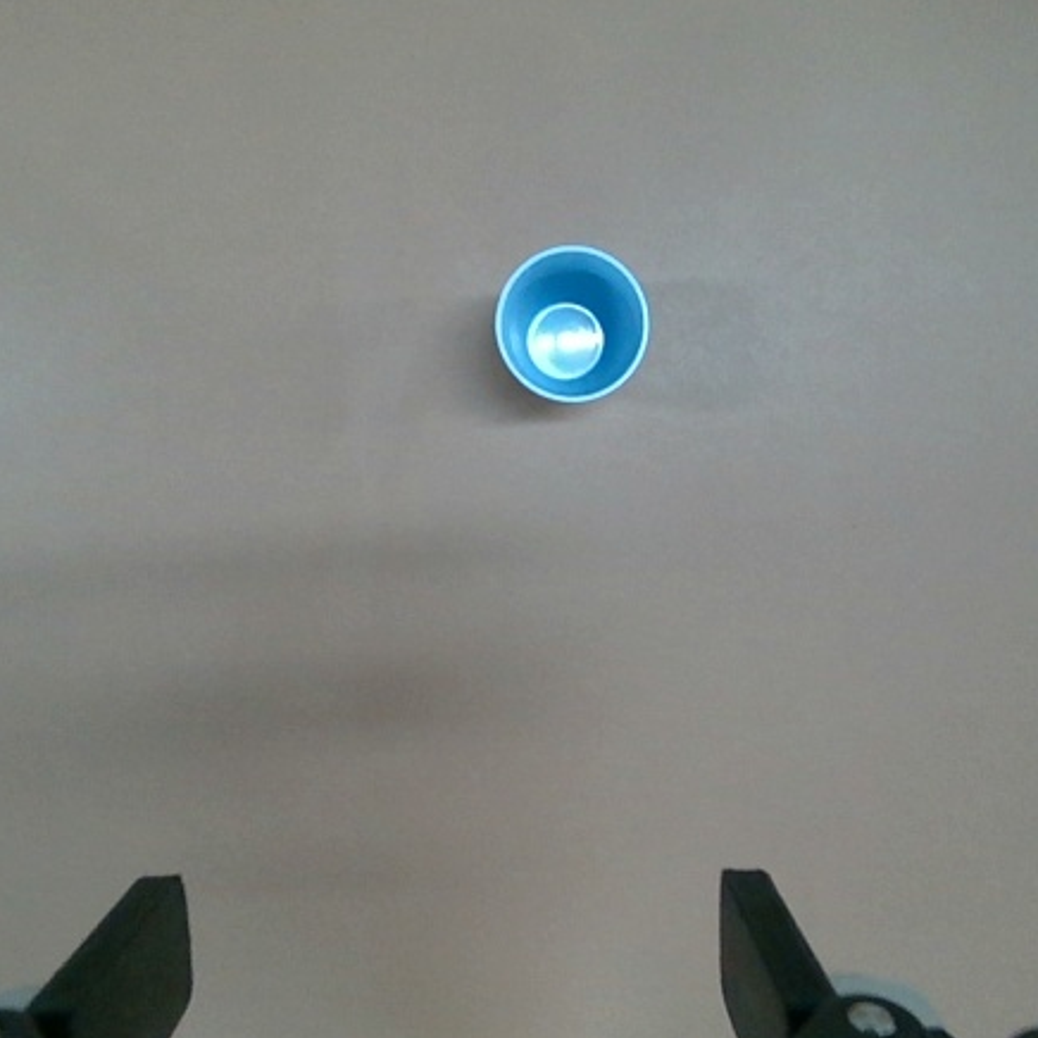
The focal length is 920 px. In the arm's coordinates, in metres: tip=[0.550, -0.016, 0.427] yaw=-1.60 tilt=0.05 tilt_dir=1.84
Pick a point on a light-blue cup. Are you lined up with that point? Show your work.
Light-blue cup: at (570, 322)
Spot straight below the gripper: (522, 557)
Gap right in the picture ≈ 0.031 m
Gap up in the picture ≈ 0.146 m
Picture right, in the arm's axes = (cos(yaw), sin(yaw)) = (cos(-1.60), sin(-1.60)) = (-0.029, -1.000)
Picture up, in the arm's axes = (-sin(yaw), cos(yaw)) = (1.000, -0.029)
Move = gap right * picture right + gap up * picture up = 0.031 * (-0.029, -1.000) + 0.146 * (1.000, -0.029) = (0.145, -0.035) m
Goal = tip + move = (0.550, -0.016) + (0.145, -0.035) = (0.695, -0.051) m
Distance to move = sqrt(0.145^2 + (-0.035)^2) = 0.149 m
Lined up (within 0.02 m)? 0.149 >= 0.02, so no
